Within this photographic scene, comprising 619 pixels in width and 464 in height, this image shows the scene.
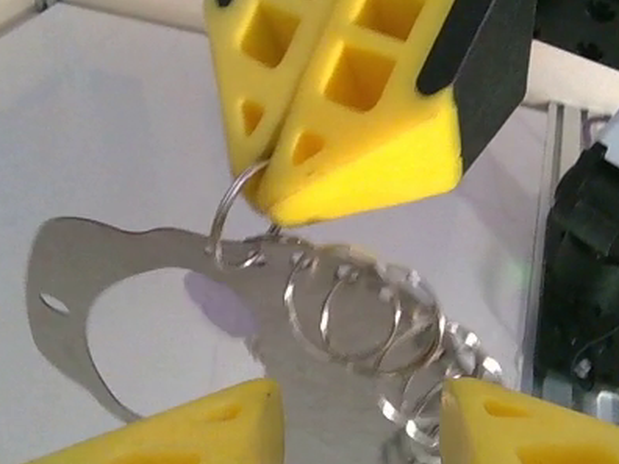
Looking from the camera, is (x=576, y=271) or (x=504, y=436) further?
(x=576, y=271)

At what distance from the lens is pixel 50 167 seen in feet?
2.071

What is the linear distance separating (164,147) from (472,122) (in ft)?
1.922

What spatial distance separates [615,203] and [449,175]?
1.198 ft

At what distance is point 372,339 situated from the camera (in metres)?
0.124

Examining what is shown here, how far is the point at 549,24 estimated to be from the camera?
0.456 ft

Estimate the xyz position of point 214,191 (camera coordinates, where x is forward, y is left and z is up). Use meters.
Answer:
(0.613, 0.092, 0.041)

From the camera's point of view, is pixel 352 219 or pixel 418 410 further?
pixel 352 219

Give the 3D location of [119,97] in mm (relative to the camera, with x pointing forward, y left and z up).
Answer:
(723, 221, 158)

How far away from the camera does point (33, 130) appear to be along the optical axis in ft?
2.212

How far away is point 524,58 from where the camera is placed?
0.117 m

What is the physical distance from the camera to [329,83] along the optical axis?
102mm

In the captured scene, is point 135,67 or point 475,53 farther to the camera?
point 135,67

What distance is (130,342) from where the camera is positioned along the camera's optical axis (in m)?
0.489

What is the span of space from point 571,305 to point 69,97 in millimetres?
585

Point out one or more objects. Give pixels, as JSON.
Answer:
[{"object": "keys", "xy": [85, 289]}, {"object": "keyring", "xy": [232, 216]}]

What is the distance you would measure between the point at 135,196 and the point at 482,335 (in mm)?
347

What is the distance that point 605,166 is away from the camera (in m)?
0.426
